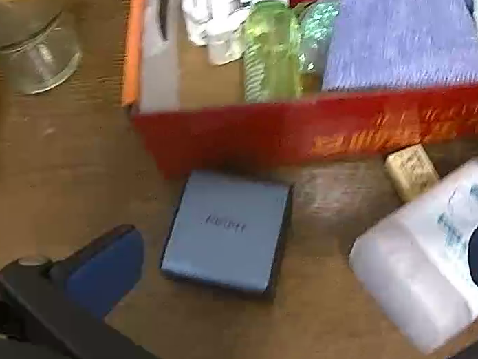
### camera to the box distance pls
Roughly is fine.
About 26 cm.

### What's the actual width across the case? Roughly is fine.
Around 5 cm across.

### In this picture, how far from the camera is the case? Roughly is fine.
It's roughly 23 cm from the lens.

